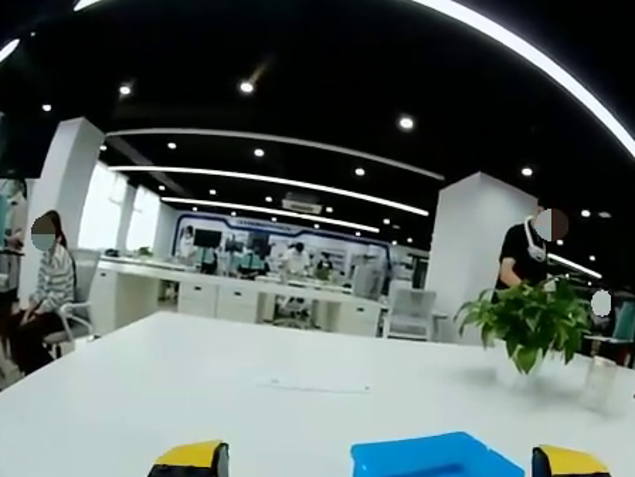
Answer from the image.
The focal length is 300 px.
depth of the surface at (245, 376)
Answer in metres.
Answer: Approx. 0.55 m
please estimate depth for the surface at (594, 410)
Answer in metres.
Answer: Approx. 0.40 m
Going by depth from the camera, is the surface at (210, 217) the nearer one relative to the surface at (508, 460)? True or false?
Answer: False
